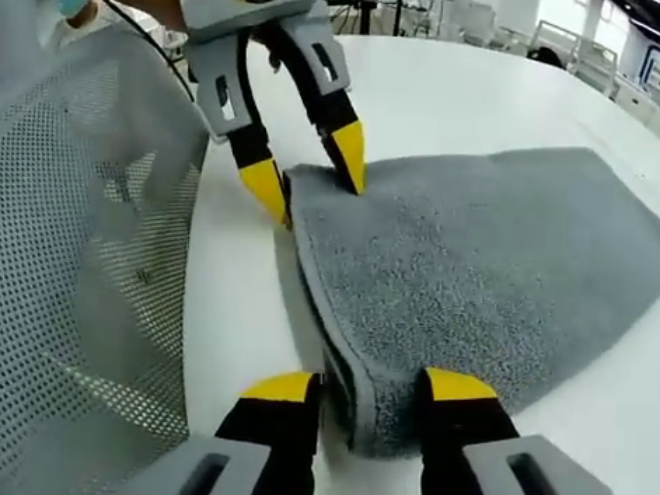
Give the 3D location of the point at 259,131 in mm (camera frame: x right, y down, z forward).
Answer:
(-41, -65, 156)

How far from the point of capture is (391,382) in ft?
0.356

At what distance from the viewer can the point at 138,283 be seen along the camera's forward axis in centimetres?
13.5

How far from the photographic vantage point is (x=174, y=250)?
17.1 centimetres

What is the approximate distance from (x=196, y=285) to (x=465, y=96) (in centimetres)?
40.6

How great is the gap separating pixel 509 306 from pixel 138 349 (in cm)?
18.7

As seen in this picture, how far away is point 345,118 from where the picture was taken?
0.556 feet

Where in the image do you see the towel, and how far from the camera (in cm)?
(485, 262), 14.9 cm

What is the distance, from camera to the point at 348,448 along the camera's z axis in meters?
0.107

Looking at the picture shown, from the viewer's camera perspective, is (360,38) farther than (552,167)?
Yes

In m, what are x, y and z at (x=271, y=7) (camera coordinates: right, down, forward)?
(-0.034, -0.121, 0.112)

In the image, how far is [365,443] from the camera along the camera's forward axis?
0.320 feet

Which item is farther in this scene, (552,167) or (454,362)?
(552,167)

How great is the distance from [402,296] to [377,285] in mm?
13

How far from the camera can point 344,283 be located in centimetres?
14.2

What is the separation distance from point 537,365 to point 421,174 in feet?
0.488

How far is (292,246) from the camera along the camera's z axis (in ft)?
0.593

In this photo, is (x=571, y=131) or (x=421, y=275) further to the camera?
(x=571, y=131)
